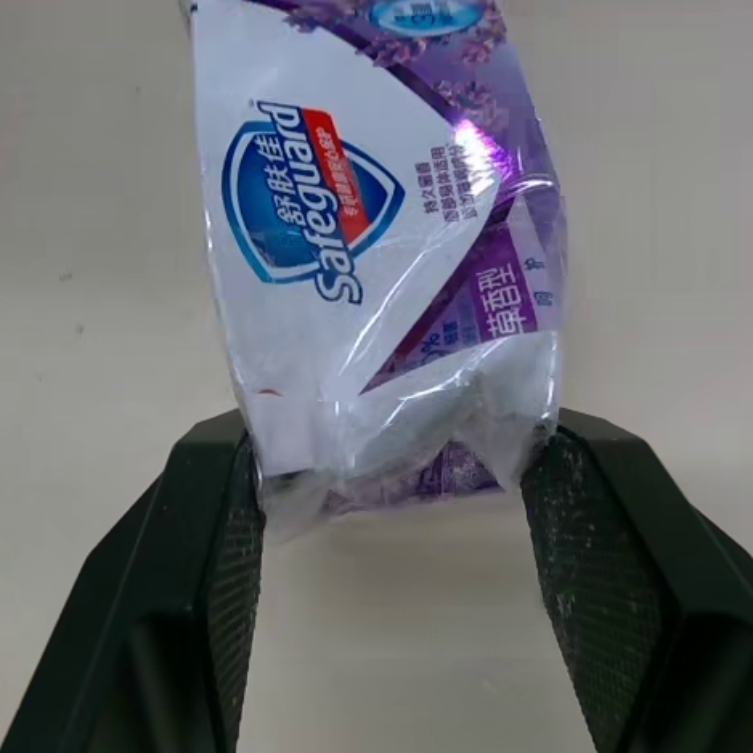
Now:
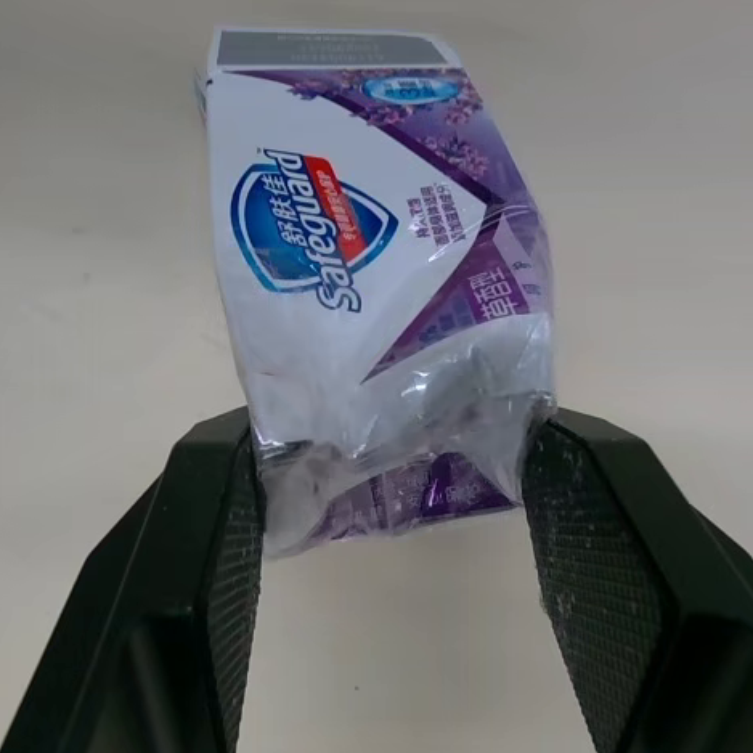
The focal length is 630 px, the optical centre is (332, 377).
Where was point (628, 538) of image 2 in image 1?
on the gripper
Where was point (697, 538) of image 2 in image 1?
on the gripper
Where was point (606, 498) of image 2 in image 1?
on the gripper
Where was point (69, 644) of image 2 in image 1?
on the gripper
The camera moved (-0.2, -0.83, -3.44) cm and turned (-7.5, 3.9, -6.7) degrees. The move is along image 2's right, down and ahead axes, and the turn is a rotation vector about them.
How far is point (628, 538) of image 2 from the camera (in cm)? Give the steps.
Same point in image 1: it moves with the camera, so can't triangulate
Depth ≈ 6.5 cm
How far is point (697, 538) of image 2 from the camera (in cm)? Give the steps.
Same point in image 1: it moves with the camera, so can't triangulate
Depth ≈ 6.3 cm
